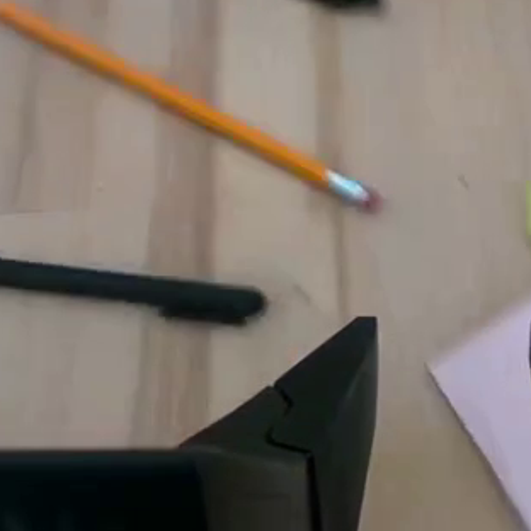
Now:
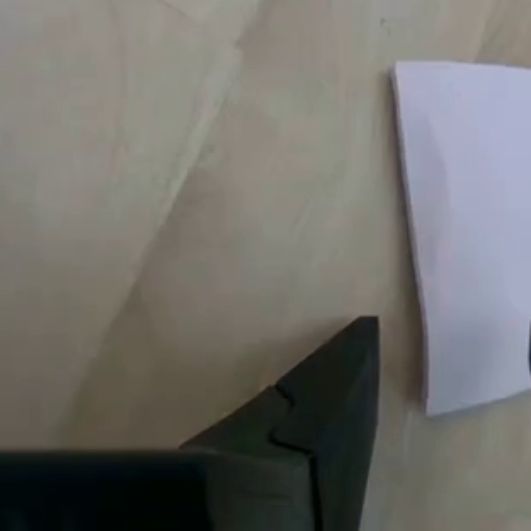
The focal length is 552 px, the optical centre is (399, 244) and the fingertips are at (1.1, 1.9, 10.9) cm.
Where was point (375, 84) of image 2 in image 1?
[426, 381]
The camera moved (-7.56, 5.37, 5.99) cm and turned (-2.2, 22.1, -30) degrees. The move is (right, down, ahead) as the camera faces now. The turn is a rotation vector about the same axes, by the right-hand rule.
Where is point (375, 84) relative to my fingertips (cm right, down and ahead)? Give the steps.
Match in image 1: (426, 381)
Lens distortion: small
Without the rotation = (426, 381) rotated by (2.2, -22.1, 30) degrees = (142, 307)
Shift in x = 142 - 375 = -233 px
Pixels from centre = 142 - 399 = -257 px
Depth = (focal length × move right - pixels from centre × move ahead) / shift = (552 × (-7.56) - (-257) × 5.99) / (-233) = (-4173.12 - (-1539.43)) / (-233) = -2633.69 / (-233) = 11.3 cm
Right of the camera = (x - centre x) × depth / focal length = (375 - 399) × 11.3 / 552 = -0.5 cm
Down from the camera = (y - centre y) × depth / focal length = (84 - 244) × 11.3 / 552 = -3.3 cm
From the fingertips = (right, down, depth) - fingertips = (-0.5, -3.3, 11.3) - (1.1, 1.9, 10.9) = (-1.6, -5.2, 0.4) cm
Between the fingers? no
